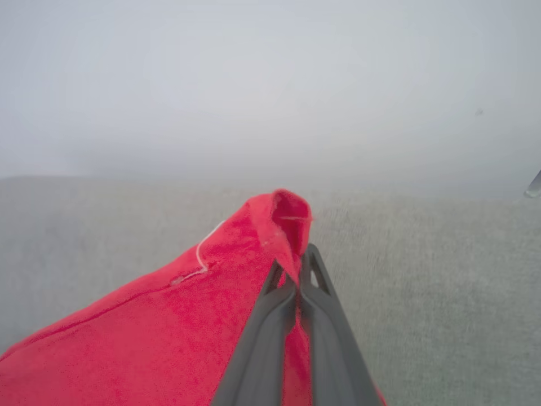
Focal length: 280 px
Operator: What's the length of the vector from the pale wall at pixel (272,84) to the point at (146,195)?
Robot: 211 mm
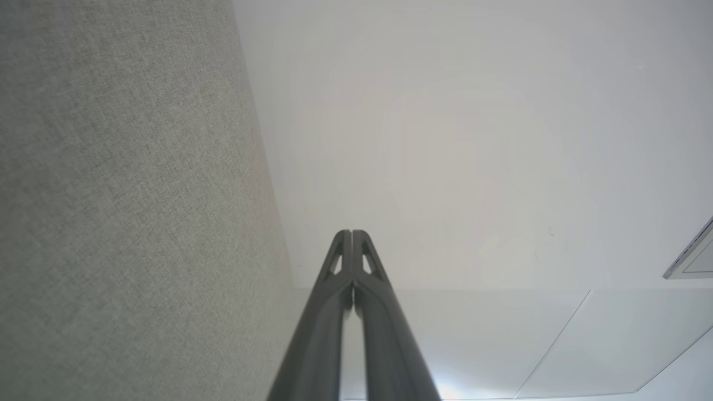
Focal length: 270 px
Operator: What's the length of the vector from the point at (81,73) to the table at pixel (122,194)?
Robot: 62 mm
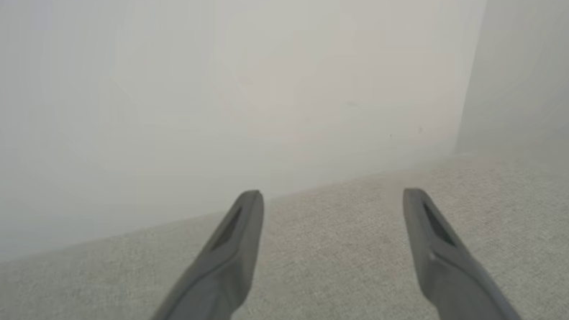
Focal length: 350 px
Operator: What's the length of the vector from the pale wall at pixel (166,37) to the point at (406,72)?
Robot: 361 mm
